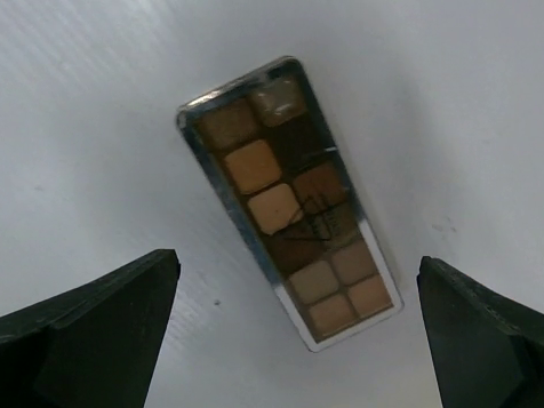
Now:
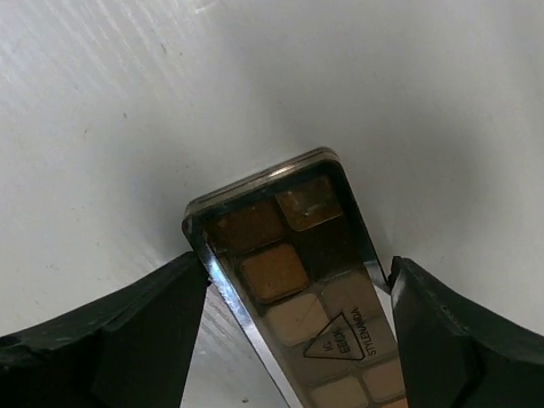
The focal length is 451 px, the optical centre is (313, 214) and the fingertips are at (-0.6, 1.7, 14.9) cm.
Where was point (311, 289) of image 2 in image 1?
[284, 180]
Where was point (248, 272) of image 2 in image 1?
[231, 166]
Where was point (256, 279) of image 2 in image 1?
[238, 172]
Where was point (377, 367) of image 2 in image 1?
[344, 250]
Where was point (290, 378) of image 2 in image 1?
[273, 266]
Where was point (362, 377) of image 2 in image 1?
[332, 261]
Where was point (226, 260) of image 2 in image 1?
[213, 154]
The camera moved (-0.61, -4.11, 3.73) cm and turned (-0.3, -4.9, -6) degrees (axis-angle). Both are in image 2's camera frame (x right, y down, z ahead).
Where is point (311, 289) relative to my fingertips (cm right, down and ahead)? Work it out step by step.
Match in image 1: (284, 180)
Lens distortion: small
With the camera's turn undone = (284, 180) rotated by (0.3, 4.9, 6) degrees = (326, 177)
Disparity in y = 177 - 289 = -112 px
Pixels from centre = 177 - 214 = -37 px
Depth = (focal length * move down - pixels from centre * move ahead) / disparity = (451 * (-4.11) - (-37) * 3.73) / (-112) = (-1853.61 - (-138.01)) / (-112) = -1715.6 / (-112) = 15.3 cm
Right of the camera = (x - centre x) * depth / focal length = (311 - 313) * 15.3 / 451 = -0.1 cm
Down from the camera = (y - centre y) * depth / focal length = (289 - 214) * 15.3 / 451 = 2.5 cm
Offset = (right, down, depth) - fingertips = (-0.1, 2.5, 15.3) - (-0.6, 1.7, 14.9) = (0.5, 0.8, 0.4) cm
Between the fingers? yes
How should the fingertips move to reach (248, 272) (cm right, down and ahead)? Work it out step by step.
Match in image 1: (231, 166)
Lens distortion: small
With the camera's turn undone = (231, 166) rotated by (0.3, 4.9, 6) degrees = (276, 158)
Disparity in y = 158 - 272 = -114 px
Pixels from centre = 158 - 214 = -56 px
Depth = (focal length * move down - pixels from centre * move ahead) / disparity = (451 * (-4.11) - (-56) * 3.73) / (-114) = (-1853.61 - (-208.88)) / (-114) = -1644.73 / (-114) = 14.4 cm
Right of the camera = (x - centre x) * depth / focal length = (248 - 313) * 14.4 / 451 = -2.1 cm
Down from the camera = (y - centre y) * depth / focal length = (272 - 214) * 14.4 / 451 = 1.9 cm
Offset = (right, down, depth) - fingertips = (-2.1, 1.9, 14.4) - (-0.6, 1.7, 14.9) = (-1.5, 0.2, -0.5) cm
Between the fingers? yes
